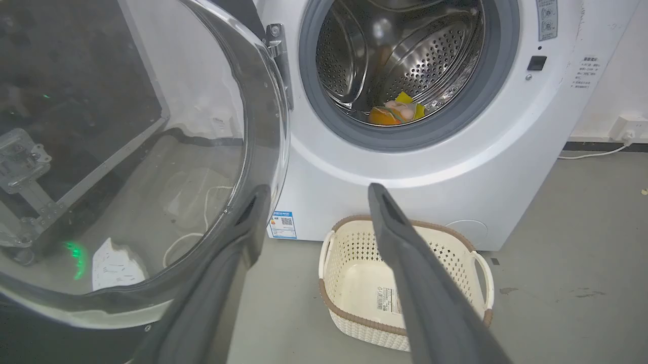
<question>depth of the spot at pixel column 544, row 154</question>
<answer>44.5 cm.</answer>
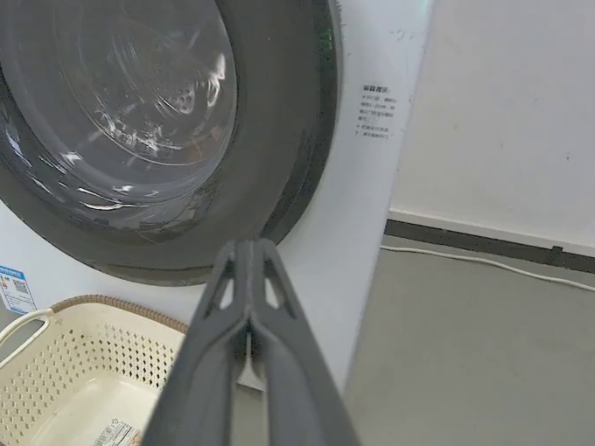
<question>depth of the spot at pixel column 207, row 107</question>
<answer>46.2 cm.</answer>
